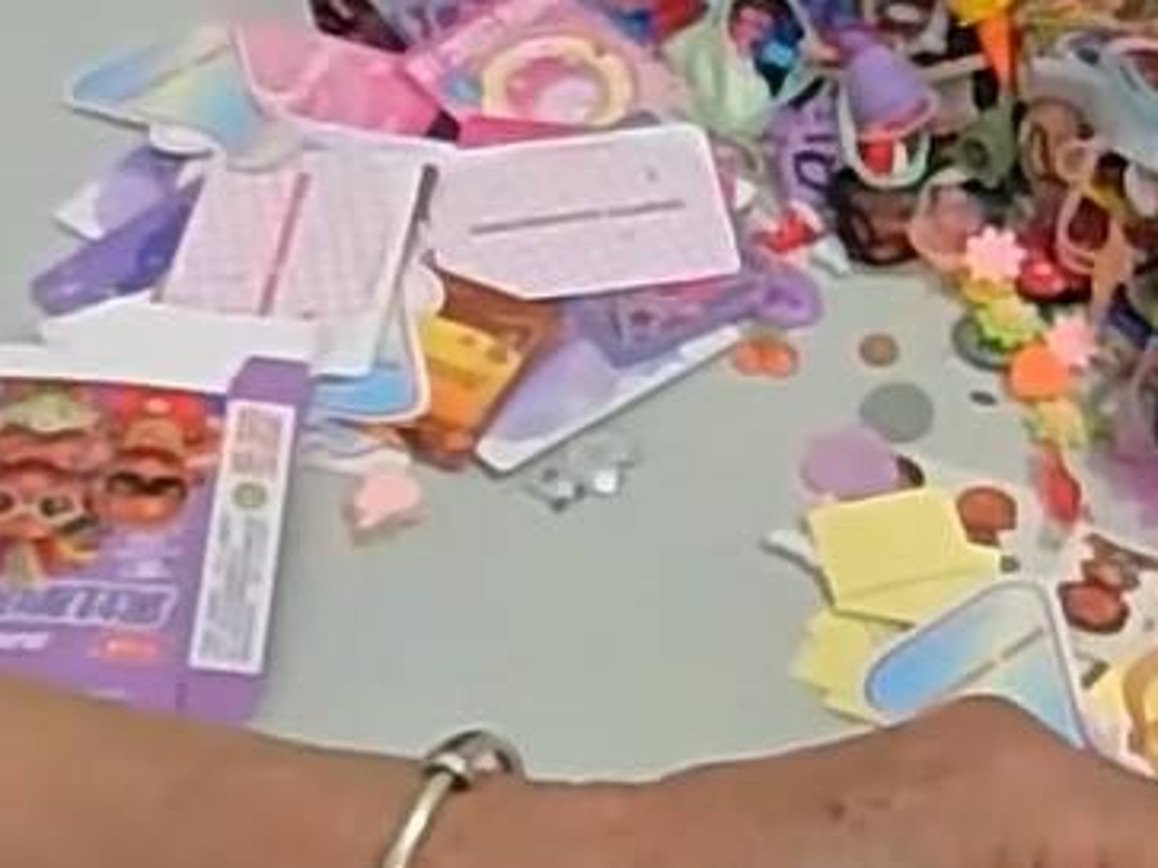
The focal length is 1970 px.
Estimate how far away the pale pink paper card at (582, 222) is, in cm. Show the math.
Edges: (422, 238), (727, 200)
Physical size ≈ 9.3 cm
Apparent size = √((727 − 422)² + (238 − 200)²) = 307 px
Depth = focal length × physical size / apparent size = 1970 × 9.3 / 307 = 59.7 cm
